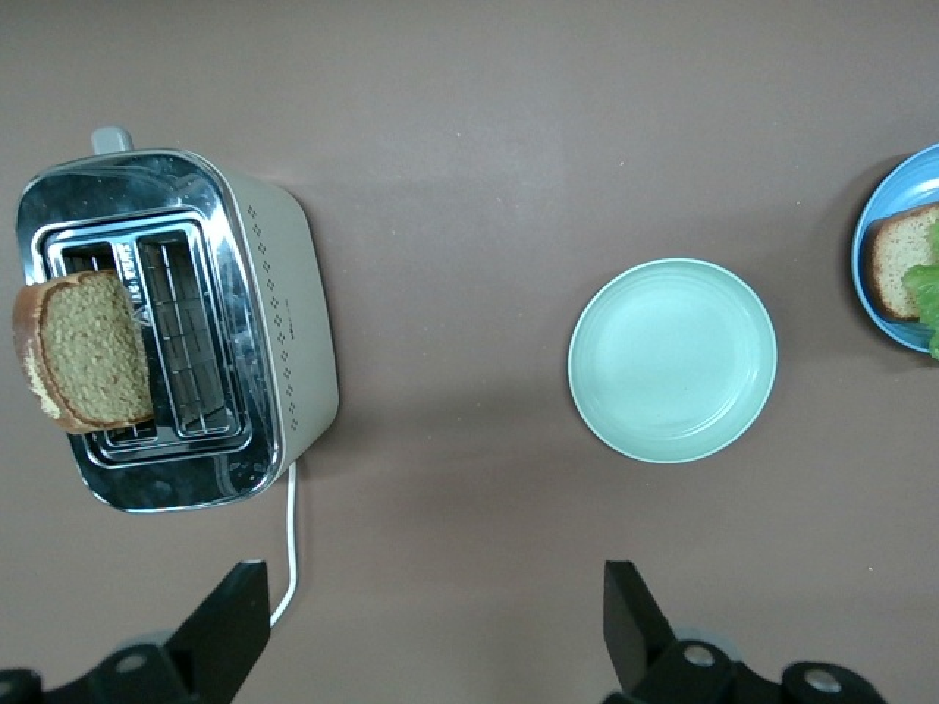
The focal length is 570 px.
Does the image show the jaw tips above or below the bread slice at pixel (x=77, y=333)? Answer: Below
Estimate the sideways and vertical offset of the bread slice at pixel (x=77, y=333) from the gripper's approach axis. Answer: Left: 0.245 m, then up: 0.061 m
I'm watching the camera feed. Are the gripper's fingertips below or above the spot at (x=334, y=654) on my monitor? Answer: Above
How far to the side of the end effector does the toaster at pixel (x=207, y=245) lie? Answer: Left: 0.167 m
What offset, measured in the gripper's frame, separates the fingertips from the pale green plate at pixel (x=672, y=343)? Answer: Right: 0.203 m, then up: 0.042 m, then forward: 0.396 m
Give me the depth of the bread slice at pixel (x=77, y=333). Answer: 0.361 m
